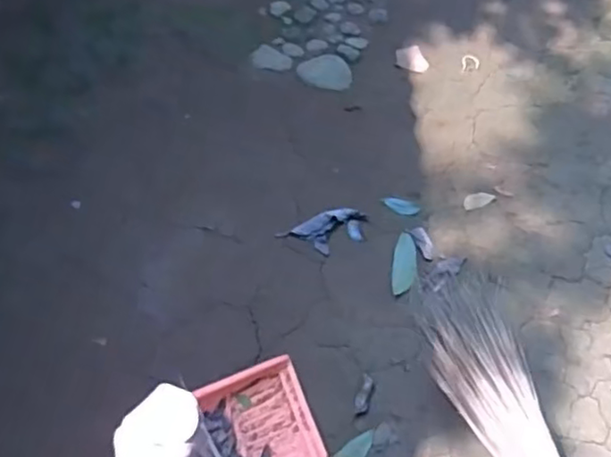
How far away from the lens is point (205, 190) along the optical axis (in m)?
1.386

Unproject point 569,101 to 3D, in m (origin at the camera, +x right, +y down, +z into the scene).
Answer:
(0.616, -0.297, 1.501)

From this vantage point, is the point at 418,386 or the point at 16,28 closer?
the point at 418,386

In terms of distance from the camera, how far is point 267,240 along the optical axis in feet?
4.420

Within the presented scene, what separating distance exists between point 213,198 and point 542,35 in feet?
2.931

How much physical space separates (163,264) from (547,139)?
2.926 feet

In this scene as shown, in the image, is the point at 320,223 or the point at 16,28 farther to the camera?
the point at 16,28

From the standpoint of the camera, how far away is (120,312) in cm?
127.8

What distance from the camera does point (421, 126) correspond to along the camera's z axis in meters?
1.460

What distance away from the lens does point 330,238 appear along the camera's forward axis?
4.424ft

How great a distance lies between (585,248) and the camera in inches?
52.67

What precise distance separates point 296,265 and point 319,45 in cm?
56.1

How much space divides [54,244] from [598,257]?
43.80 inches

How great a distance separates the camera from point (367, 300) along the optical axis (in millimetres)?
1298

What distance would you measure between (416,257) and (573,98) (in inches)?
22.30

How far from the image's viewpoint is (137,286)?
1297 mm

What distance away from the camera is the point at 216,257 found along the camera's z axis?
1.330m

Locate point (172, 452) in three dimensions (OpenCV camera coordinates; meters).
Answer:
(-0.106, 0.181, 0.527)

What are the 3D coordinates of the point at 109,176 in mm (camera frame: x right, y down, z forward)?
(-413, -110, 1389)

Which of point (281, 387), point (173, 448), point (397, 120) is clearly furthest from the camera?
point (397, 120)

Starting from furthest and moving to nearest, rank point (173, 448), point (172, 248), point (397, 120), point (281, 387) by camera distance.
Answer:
1. point (397, 120)
2. point (172, 248)
3. point (281, 387)
4. point (173, 448)

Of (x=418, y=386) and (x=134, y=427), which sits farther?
(x=418, y=386)

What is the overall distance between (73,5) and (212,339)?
0.902 m
